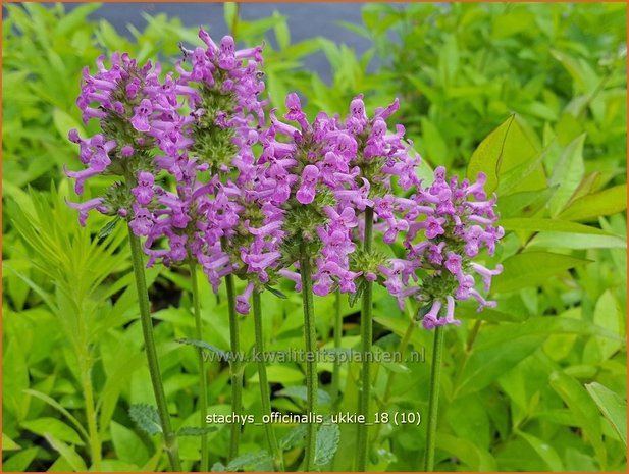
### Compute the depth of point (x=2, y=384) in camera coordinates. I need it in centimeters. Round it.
Seen from the camera, point (x=2, y=384) lies at a depth of 62 cm.

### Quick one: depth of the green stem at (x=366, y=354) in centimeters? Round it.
The distance from the camera to the green stem at (x=366, y=354) is 48 cm.

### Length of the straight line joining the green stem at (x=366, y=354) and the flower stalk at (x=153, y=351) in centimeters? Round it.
Taking depth into account, the green stem at (x=366, y=354) and the flower stalk at (x=153, y=351) are 9 cm apart.

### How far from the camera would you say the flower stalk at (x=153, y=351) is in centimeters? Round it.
The depth of the flower stalk at (x=153, y=351) is 49 cm.

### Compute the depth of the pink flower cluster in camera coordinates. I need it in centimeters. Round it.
The estimated depth of the pink flower cluster from the camera is 43 cm.

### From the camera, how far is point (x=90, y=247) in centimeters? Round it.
The distance between the camera and point (x=90, y=247) comes out to 51 cm.

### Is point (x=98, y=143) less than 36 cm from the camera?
no

